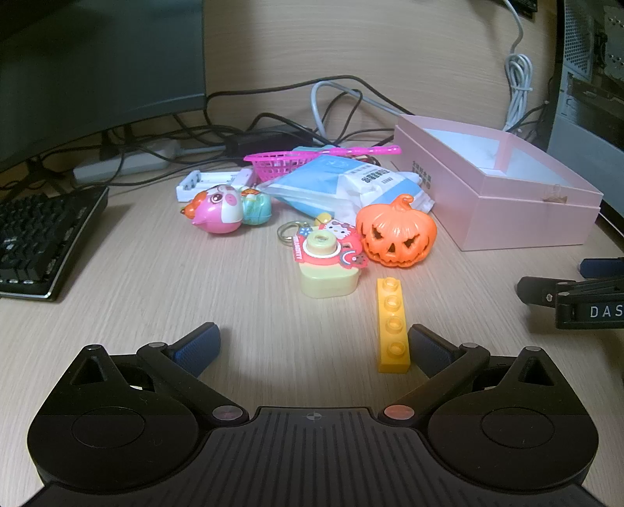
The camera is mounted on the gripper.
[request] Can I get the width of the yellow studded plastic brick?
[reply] 0.6 in
